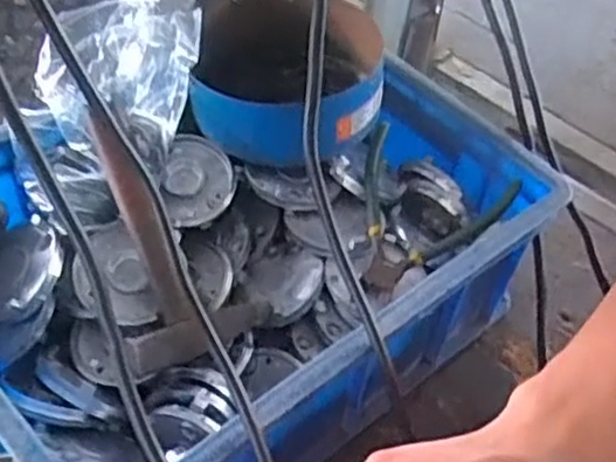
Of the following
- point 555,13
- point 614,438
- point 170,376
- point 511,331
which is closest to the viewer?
point 614,438

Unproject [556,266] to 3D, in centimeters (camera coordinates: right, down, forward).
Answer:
(22.9, 3.3, 70.7)

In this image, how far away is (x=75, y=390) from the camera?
49.4cm

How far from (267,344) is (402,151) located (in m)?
0.204

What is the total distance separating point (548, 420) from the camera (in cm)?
33.1

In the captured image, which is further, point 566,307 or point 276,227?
point 566,307

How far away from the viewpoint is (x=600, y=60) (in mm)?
939

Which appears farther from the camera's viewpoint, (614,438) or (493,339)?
(493,339)

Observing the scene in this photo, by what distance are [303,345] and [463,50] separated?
51.2 cm

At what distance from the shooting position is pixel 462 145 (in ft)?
2.012

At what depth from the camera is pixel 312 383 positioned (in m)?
0.432

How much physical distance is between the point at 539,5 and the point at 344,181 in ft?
1.816

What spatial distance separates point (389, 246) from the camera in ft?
1.919

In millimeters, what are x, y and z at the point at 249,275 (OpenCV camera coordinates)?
(-44, 34, 594)

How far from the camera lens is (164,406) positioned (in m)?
0.500

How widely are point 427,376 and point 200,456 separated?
0.839 feet

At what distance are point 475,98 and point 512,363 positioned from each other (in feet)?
1.194

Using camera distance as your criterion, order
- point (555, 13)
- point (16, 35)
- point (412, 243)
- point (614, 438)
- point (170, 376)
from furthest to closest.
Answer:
1. point (555, 13)
2. point (16, 35)
3. point (412, 243)
4. point (170, 376)
5. point (614, 438)

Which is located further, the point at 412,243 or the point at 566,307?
the point at 566,307

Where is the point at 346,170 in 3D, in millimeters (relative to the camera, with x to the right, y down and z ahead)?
(30, -46, 592)

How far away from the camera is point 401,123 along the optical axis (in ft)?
2.094

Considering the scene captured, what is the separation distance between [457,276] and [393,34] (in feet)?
1.326

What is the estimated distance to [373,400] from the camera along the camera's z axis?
0.564 meters
